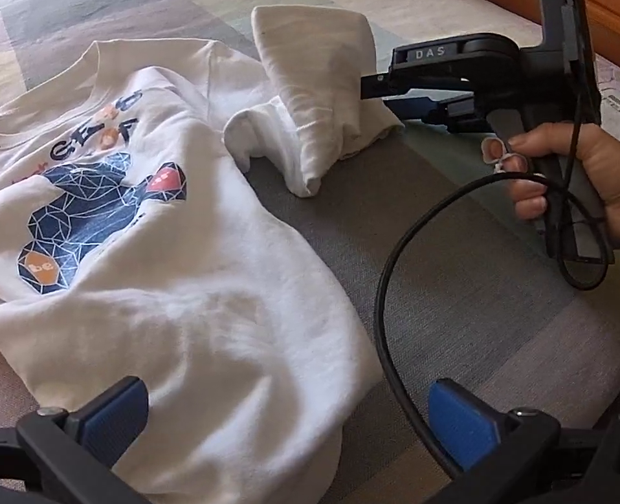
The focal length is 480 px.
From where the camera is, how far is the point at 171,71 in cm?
37.7

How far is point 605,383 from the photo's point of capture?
0.783ft

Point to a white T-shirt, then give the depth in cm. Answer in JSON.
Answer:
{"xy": [164, 300], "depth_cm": 17.2}

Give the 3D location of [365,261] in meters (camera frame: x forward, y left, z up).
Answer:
(0.283, -0.033, -0.005)

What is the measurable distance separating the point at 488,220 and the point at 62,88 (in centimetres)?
37.6

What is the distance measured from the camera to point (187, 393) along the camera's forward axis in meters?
0.15

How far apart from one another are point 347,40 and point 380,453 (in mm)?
267

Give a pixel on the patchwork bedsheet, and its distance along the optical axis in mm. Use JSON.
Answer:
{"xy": [488, 247], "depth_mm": 301}

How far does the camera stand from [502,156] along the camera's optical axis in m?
0.29

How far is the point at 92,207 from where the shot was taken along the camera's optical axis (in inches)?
9.66

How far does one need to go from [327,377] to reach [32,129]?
1.109 ft

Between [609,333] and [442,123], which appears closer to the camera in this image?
[609,333]

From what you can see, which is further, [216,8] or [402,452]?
[216,8]

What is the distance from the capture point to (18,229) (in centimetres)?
21.9

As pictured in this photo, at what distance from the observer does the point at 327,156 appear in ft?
0.97

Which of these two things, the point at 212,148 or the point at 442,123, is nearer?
the point at 212,148

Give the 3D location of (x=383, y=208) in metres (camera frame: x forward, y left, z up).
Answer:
(0.315, -0.048, 0.029)

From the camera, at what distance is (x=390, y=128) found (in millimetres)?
370

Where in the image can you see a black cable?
(380, 289)

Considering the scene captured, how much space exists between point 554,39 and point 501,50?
0.04 m
